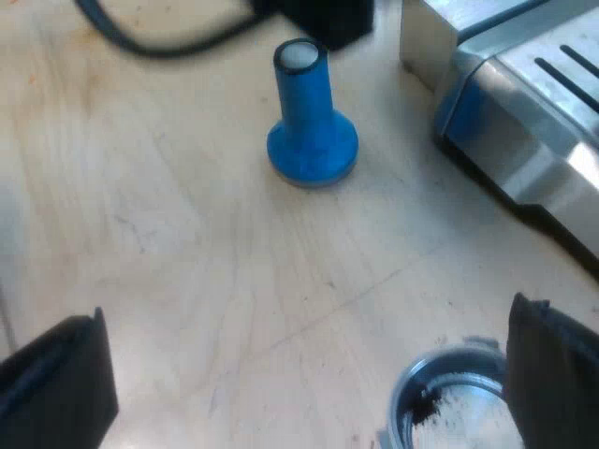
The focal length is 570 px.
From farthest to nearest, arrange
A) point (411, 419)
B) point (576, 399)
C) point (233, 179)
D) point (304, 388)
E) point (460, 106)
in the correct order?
point (233, 179) → point (460, 106) → point (304, 388) → point (411, 419) → point (576, 399)

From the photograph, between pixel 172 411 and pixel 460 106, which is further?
pixel 460 106

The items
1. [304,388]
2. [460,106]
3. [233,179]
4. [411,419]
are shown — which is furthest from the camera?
[233,179]

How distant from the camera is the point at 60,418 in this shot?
0.085m

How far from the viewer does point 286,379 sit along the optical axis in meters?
0.256

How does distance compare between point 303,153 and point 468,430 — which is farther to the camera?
point 303,153

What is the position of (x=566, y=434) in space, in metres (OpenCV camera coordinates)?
(0.040, 0.031, 0.089)

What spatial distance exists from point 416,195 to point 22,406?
0.251 meters

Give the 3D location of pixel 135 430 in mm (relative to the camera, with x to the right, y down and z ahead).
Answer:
(-75, 85, 250)

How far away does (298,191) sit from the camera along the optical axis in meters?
0.313

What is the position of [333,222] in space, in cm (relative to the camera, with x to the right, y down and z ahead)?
(1.4, -0.7, 30.0)

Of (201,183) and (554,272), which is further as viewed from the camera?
(201,183)

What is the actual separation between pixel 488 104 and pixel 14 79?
0.307 meters

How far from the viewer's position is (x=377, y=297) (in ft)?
0.897

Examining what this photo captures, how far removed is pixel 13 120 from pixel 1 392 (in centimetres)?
33.9

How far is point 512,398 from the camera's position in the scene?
108mm

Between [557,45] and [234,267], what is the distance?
189mm

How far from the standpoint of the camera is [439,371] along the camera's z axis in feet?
0.736

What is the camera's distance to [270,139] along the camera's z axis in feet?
1.033

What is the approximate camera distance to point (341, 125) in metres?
0.313

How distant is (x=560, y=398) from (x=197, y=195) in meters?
0.253

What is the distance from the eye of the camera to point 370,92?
34.9cm

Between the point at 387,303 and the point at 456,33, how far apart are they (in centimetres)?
14.4
